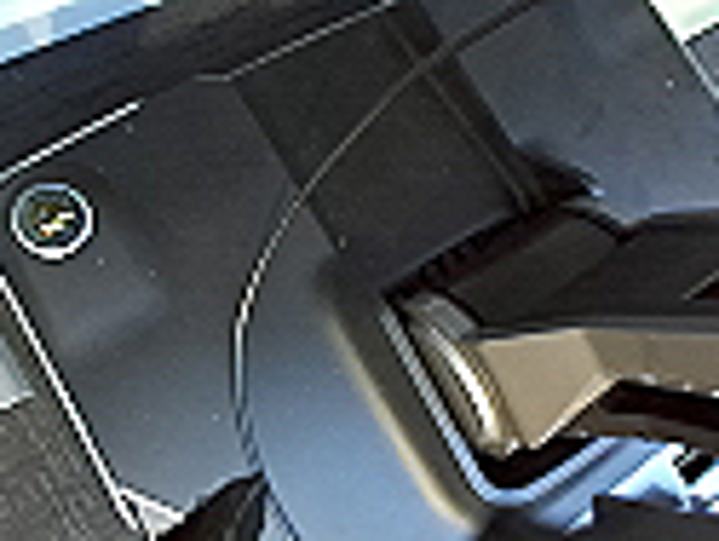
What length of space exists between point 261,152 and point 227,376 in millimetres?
183

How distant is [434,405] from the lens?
376 millimetres

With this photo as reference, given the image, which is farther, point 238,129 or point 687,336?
point 238,129

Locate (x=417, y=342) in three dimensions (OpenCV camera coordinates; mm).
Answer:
(41, 52, 373)

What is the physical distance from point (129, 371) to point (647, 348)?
12.71 inches

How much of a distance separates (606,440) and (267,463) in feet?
0.872

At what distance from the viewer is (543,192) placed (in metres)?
0.475

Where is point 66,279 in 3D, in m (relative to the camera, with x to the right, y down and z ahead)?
(-0.215, 0.006, 0.364)

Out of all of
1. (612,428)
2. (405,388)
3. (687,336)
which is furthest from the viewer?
(405,388)

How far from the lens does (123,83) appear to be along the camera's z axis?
655mm

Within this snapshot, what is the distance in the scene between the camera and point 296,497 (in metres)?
0.375

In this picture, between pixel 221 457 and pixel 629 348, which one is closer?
pixel 629 348

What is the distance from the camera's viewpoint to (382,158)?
1.578ft

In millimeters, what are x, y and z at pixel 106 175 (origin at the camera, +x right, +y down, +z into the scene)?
(-195, -73, 388)

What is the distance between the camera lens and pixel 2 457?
58.6cm

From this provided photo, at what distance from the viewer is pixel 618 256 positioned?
1.099 feet

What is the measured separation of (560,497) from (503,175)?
0.283 m

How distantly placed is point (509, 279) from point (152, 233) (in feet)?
0.868

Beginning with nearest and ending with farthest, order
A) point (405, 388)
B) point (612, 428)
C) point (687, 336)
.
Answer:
point (687, 336) < point (612, 428) < point (405, 388)

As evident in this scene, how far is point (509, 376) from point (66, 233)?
319mm

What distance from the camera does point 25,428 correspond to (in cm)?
59.6

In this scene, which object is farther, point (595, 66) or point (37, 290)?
point (595, 66)

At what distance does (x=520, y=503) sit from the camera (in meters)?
0.407
